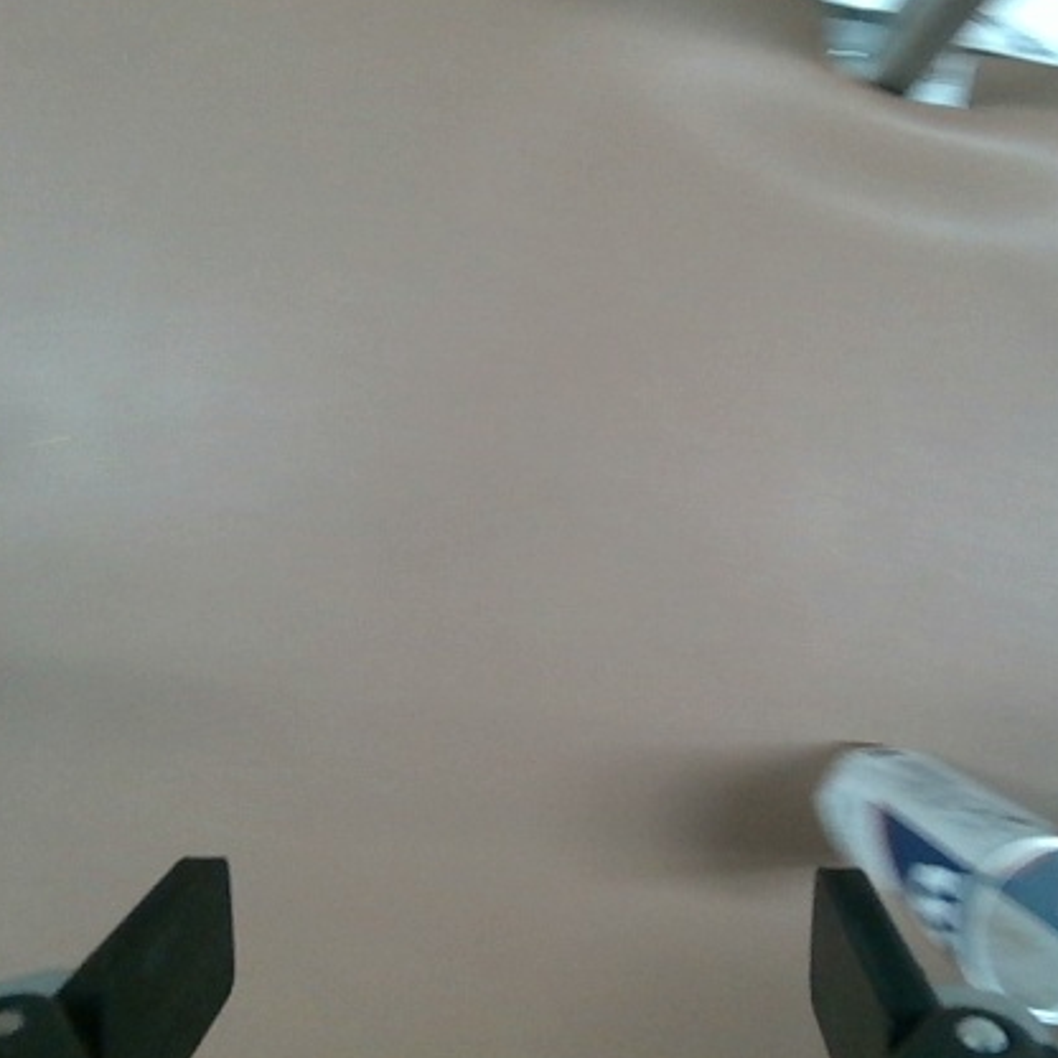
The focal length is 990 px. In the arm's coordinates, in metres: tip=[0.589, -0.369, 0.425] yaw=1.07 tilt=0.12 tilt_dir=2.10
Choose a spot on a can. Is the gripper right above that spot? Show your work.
Can: pixel (980, 855)
Going straight down, the gripper lands at: (525, 665)
Error right in the image ~ 0.186 m
Error up in the image ~ -0.065 m
Image right, in the arm's axes = (cos(yaw), sin(yaw)) = (cos(1.07), sin(1.07)) = (0.480, 0.877)
Image up, in the arm's axes = (-sin(yaw), cos(yaw)) = (-0.877, 0.480)
Move = error right * image right + error up * image up = 0.186 * (0.480, 0.877) + (-0.065) * (-0.877, 0.480) = (0.146, 0.132) m
New position = tip + move = (0.589, -0.369) + (0.146, 0.132) = (0.735, -0.237) m
Distance to move = sqrt(0.146**2 + 0.132**2) = 0.197 m
Lined up (within 0.02 m)? 0.197 >= 0.02, so no
